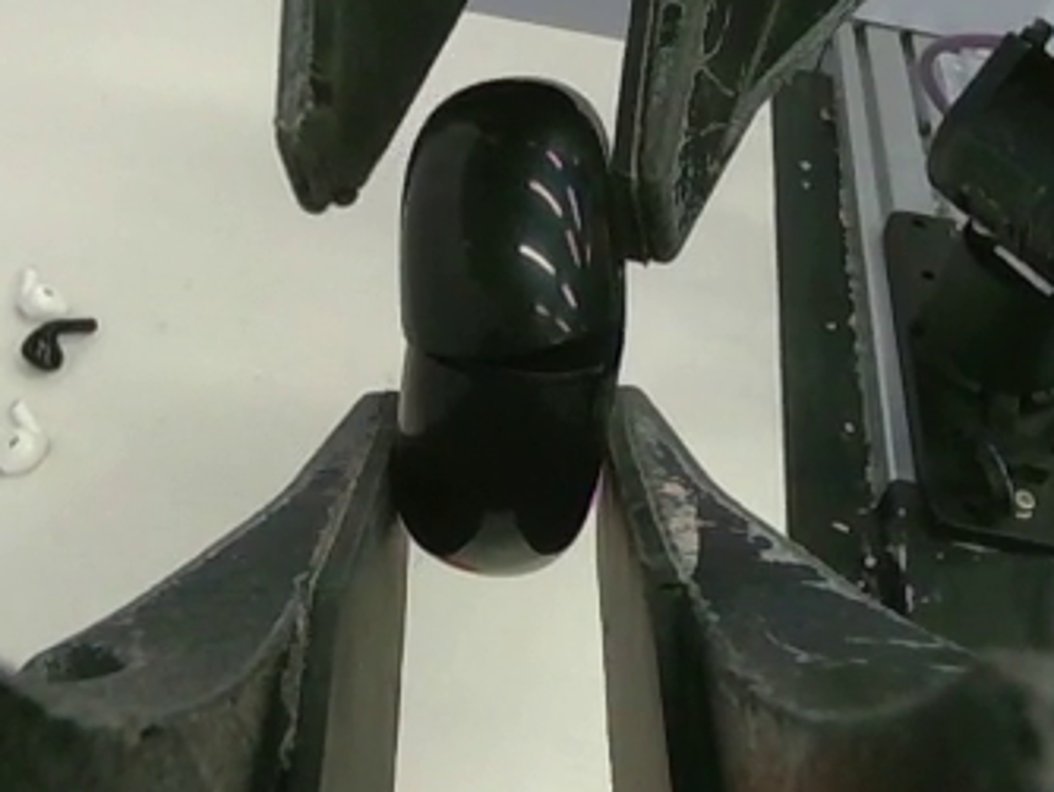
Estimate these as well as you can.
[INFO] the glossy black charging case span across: 1 inch
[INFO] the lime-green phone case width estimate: not visible
